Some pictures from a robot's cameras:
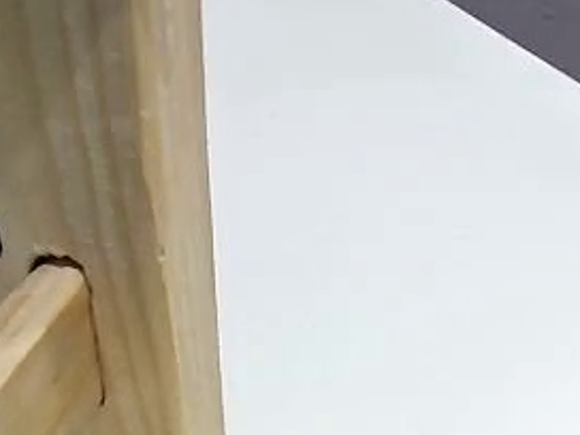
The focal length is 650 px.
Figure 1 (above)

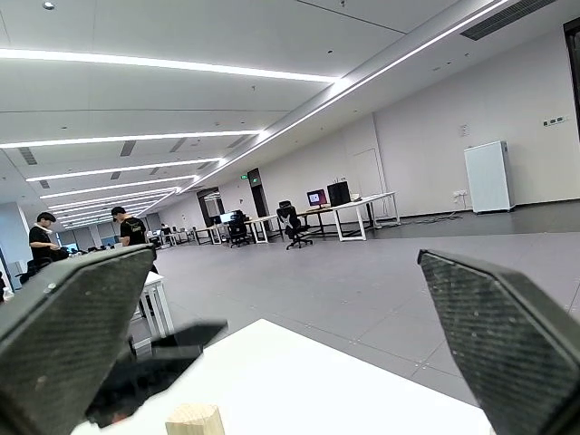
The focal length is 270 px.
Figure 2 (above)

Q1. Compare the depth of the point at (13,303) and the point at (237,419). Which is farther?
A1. the point at (237,419)

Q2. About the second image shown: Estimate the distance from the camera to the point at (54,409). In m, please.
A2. 0.054 m

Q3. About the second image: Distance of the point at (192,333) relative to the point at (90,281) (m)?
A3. 0.178 m

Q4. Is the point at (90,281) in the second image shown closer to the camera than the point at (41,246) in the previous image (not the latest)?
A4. yes

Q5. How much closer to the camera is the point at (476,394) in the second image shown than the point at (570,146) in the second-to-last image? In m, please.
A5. 0.335 m

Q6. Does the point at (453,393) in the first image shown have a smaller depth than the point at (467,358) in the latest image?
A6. no

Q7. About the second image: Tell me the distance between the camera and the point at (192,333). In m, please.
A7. 0.226 m

